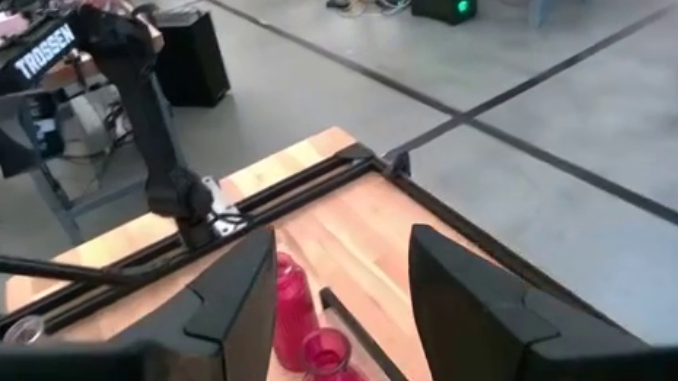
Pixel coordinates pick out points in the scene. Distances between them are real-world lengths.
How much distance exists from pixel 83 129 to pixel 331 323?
96.91 inches

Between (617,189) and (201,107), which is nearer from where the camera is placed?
(617,189)

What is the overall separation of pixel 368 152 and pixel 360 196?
119 mm

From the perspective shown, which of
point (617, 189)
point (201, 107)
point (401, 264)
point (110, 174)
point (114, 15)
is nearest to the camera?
point (114, 15)

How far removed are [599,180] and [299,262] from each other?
175.4 cm

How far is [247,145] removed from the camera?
2605 millimetres

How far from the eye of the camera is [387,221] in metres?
0.848

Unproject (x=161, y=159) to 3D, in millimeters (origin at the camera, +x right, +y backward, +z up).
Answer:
(-271, -693, 47)

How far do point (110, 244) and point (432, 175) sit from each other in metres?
1.644

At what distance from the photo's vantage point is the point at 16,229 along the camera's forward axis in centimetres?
214.2

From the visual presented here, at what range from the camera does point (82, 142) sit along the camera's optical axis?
2492 mm

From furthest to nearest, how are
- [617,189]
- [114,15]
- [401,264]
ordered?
[617,189]
[401,264]
[114,15]

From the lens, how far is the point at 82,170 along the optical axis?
240.1 centimetres

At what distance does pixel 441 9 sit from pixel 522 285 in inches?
148.75

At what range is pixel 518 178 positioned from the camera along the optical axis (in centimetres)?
217.2

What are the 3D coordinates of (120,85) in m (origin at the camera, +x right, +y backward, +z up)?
(-0.301, -0.618, 0.145)

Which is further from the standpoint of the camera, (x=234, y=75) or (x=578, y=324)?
(x=234, y=75)

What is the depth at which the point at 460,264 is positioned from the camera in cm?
9.0

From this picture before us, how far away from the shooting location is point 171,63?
9.238ft

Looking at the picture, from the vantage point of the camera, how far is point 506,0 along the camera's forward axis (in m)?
3.586

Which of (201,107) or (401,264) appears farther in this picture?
(201,107)

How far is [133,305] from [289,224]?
0.301m

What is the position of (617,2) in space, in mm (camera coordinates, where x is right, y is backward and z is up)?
(1916, -3427, 1307)
